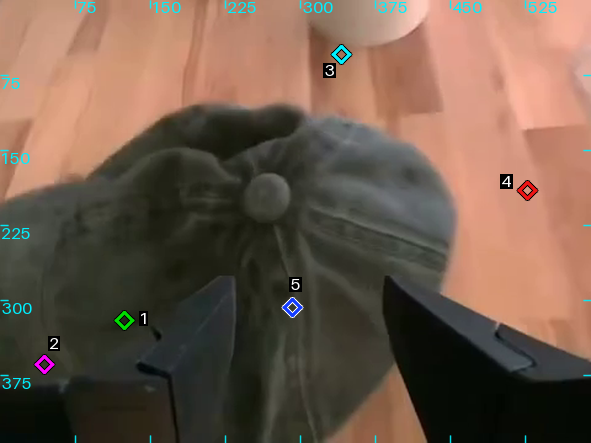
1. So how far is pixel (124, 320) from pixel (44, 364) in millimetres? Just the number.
38
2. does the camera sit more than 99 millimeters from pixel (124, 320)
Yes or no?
Yes.
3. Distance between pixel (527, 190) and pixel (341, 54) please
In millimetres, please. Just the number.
161
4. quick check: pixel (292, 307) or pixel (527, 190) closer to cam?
pixel (292, 307)
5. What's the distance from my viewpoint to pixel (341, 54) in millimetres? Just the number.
302
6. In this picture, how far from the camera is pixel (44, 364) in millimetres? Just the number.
165
